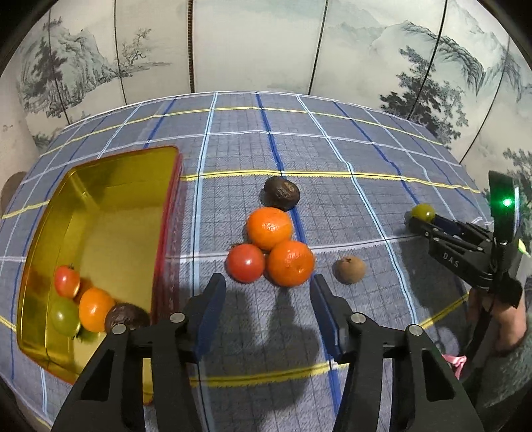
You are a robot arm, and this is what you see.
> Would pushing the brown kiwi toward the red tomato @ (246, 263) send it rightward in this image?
No.
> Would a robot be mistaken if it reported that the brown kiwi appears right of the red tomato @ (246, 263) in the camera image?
No.
